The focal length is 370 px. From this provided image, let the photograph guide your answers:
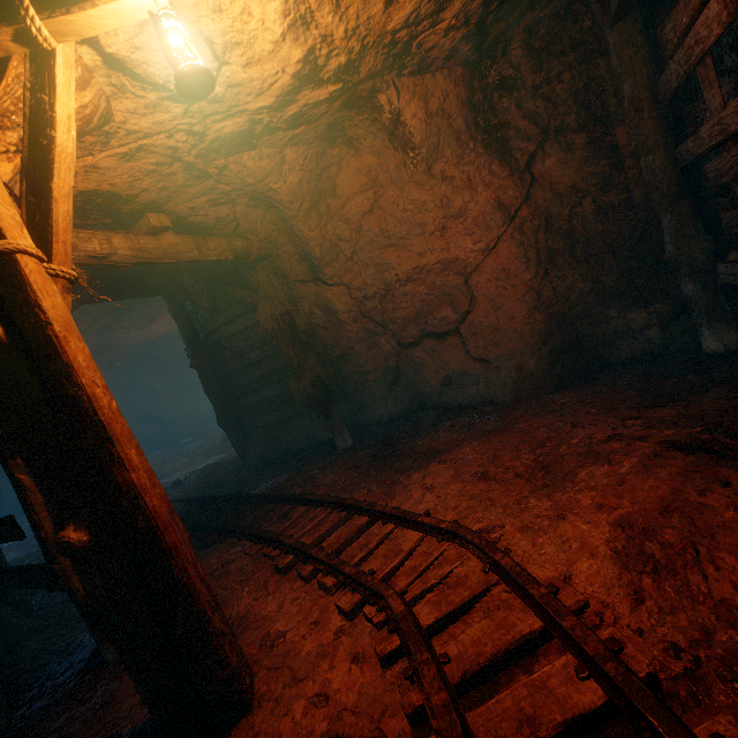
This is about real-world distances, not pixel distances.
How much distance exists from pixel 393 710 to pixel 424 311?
16.8 feet

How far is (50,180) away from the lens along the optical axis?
7.02 feet

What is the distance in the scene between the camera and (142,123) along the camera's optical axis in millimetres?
3611

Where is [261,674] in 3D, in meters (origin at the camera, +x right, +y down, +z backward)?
(-0.72, 2.03, -2.45)

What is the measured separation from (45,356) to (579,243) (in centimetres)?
589

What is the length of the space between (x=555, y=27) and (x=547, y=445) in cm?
507

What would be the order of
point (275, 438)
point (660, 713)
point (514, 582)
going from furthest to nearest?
point (275, 438), point (514, 582), point (660, 713)

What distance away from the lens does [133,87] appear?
10.3ft

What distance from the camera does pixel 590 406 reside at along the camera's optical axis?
4230mm

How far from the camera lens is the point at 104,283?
219 inches

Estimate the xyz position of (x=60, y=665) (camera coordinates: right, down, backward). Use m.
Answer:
(-2.99, 2.88, -3.58)

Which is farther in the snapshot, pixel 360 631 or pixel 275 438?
pixel 275 438

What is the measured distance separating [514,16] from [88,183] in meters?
5.21

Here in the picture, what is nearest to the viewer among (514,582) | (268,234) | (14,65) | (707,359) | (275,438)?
(514,582)

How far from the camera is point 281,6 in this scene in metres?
2.90

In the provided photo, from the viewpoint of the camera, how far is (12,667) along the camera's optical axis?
12.2ft

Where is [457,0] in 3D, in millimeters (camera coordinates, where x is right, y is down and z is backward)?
(871, -3639, -3645)

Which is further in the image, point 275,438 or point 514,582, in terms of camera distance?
point 275,438

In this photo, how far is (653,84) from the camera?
4055mm

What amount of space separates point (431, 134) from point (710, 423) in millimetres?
4549

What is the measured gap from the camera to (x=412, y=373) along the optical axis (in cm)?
679

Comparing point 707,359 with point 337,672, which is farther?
point 707,359

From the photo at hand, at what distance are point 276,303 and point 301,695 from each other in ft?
17.8
